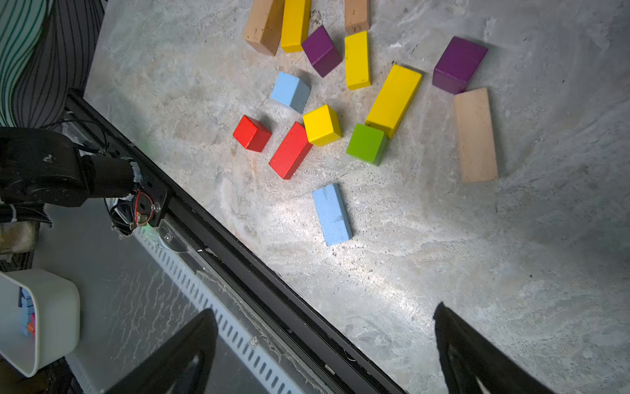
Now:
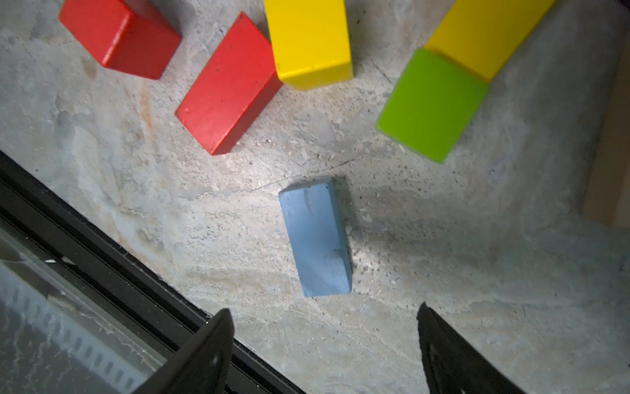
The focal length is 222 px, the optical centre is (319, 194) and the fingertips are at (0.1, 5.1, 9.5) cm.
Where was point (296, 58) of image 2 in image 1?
[314, 133]
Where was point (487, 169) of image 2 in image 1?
[409, 168]
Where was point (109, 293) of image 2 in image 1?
[226, 267]
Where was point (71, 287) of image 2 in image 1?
[208, 265]
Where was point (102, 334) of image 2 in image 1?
[220, 292]
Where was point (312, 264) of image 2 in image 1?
[328, 226]
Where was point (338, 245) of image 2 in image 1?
[340, 213]
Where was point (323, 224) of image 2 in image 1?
[332, 203]
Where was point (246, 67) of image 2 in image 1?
[297, 140]
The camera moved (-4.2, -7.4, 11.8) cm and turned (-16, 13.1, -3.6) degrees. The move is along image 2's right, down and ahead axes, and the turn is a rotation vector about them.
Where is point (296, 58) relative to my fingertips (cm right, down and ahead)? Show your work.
Same point in image 1: (314, 133)
Lens distortion: small
Without the rotation = (314, 133) rotated by (16, -13.1, 3.6) degrees = (264, 53)
Parallax in x = 264 - 296 = -32 px
Pixels from centre = 264 - 319 = -55 px
Depth = (focal length · move right - pixels from centre · move ahead) / parallax = (222 · (-4.2) - (-55) · 11.8) / (-32) = (-932.4 - (-649)) / (-32) = -283.4 / (-32) = 8.9 cm
Right of the camera ≈ -1.0 cm
Down from the camera ≈ -5.1 cm
Offset = (right, down, depth) - fingertips = (-1.0, -5.1, 8.9) - (0.1, 5.1, 9.5) = (-1.1, -10.2, -0.6) cm
Is that point where the fingertips would close? no
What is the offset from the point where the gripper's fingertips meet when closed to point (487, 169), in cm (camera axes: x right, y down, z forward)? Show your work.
Same point in image 1: (409, 168)
Lens distortion: small
Without the rotation = (409, 168) rotated by (16, -13.1, 3.6) degrees = (361, 109)
Parallax in x = 361 - 487 = -126 px
Pixels from centre = 361 - 319 = 42 px
Depth = (focal length · move right - pixels from centre · move ahead) / parallax = (222 · (-4.2) - 42 · 11.8) / (-126) = (-932.4 - 495.6) / (-126) = -1428 / (-126) = 11.3 cm
Right of the camera = (x - centre x) · depth / focal length = (487 - 319) · 11.3 / 222 = 8.6 cm
Down from the camera = (y - centre y) · depth / focal length = (169 - 194) · 11.3 / 222 = -1.3 cm
Offset = (right, down, depth) - fingertips = (8.6, -1.3, 11.3) - (0.1, 5.1, 9.5) = (8.5, -6.4, 1.8) cm
Is that point where the fingertips would close? no
